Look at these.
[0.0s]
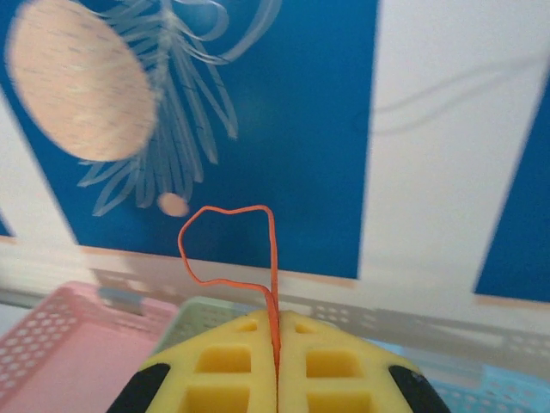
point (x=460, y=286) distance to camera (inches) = 15
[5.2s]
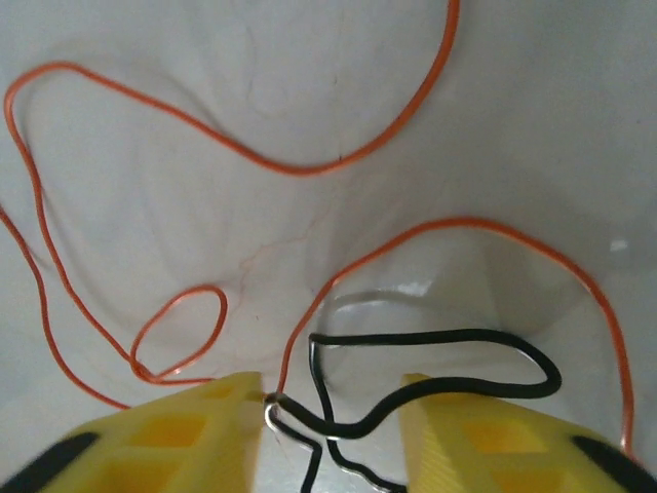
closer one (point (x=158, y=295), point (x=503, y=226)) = point (x=503, y=226)
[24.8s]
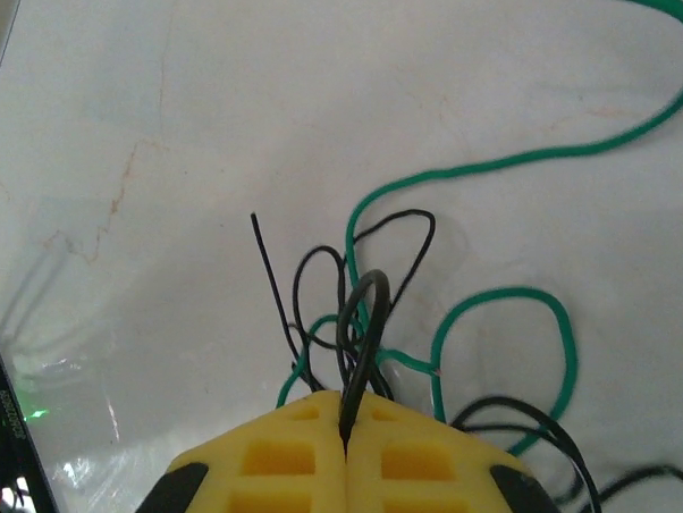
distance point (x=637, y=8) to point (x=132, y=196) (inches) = 9
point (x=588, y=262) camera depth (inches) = 5
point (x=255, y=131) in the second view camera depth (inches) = 3
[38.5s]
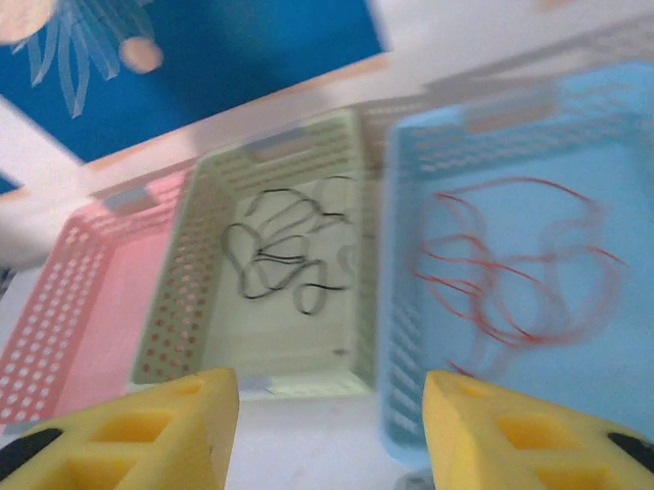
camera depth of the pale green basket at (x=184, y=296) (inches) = 17
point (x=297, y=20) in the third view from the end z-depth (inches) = 3
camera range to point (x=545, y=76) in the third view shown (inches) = 5
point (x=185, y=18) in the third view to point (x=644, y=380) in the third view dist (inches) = 9
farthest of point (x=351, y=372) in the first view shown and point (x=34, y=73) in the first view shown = point (x=34, y=73) in the first view shown
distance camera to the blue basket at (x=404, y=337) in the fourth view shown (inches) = 12
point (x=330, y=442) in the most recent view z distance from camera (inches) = 13
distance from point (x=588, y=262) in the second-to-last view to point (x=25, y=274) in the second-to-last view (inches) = 14
